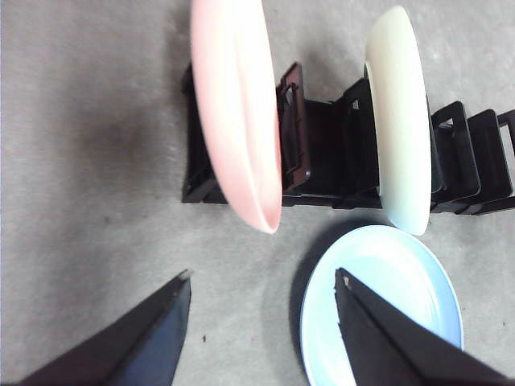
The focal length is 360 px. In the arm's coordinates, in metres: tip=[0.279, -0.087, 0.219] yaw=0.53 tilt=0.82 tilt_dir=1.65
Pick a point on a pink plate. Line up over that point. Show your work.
Pink plate: pixel (233, 70)
Going straight down, the gripper lands at: (160, 309)
Gap right in the picture ≈ -0.004 m
Gap up in the picture ≈ 0.106 m
Picture right, in the arm's axes = (cos(yaw), sin(yaw)) = (cos(0.53), sin(0.53)) = (0.863, 0.506)
Picture up, in the arm's axes = (-sin(yaw), cos(yaw)) = (-0.506, 0.863)
Move = gap right × picture right + gap up × picture up = -0.004 × (0.863, 0.506) + 0.106 × (-0.506, 0.863) = (-0.057, 0.089) m
New position = tip + move = (0.279, -0.087) + (-0.057, 0.089) = (0.222, 0.002) m
Distance to move = √((-0.057)² + 0.089²) = 0.106 m
Lined up before the move (within 0.02 m)? 0.106 ≥ 0.02, so no
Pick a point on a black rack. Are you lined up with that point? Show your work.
Black rack: pixel (327, 137)
Going straight down, the gripper lands at: (160, 309)
Gap right in the picture ≈ 0.159 m
Gap up in the picture ≈ 0.183 m
Picture right, in the arm's axes = (cos(yaw), sin(yaw)) = (cos(0.53), sin(0.53)) = (0.863, 0.506)
Picture up, in the arm's axes = (-sin(yaw), cos(yaw)) = (-0.506, 0.863)
Move = gap right × picture right + gap up × picture up = 0.159 × (0.863, 0.506) + 0.183 × (-0.506, 0.863) = (0.045, 0.238) m
New position = tip + move = (0.279, -0.087) + (0.045, 0.238) = (0.324, 0.151) m
Distance to move = √(0.045² + 0.238²) = 0.242 m
Lined up (within 0.02 m)? 0.242 ≥ 0.02, so no
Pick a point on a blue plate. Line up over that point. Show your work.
Blue plate: pixel (383, 256)
Going straight down, the gripper lands at: (160, 309)
Gap right in the picture ≈ 0.231 m
Gap up in the picture ≈ 0.058 m
Picture right, in the arm's axes = (cos(yaw), sin(yaw)) = (cos(0.53), sin(0.53)) = (0.863, 0.506)
Picture up, in the arm's axes = (-sin(yaw), cos(yaw)) = (-0.506, 0.863)
Move = gap right × picture right + gap up × picture up = 0.231 × (0.863, 0.506) + 0.058 × (-0.506, 0.863) = (0.170, 0.167) m
New position = tip + move = (0.279, -0.087) + (0.170, 0.167) = (0.449, 0.080) m
Distance to move = √(0.170² + 0.167²) = 0.238 m
Lined up before the move (within 0.02 m)? 0.238 ≥ 0.02, so no
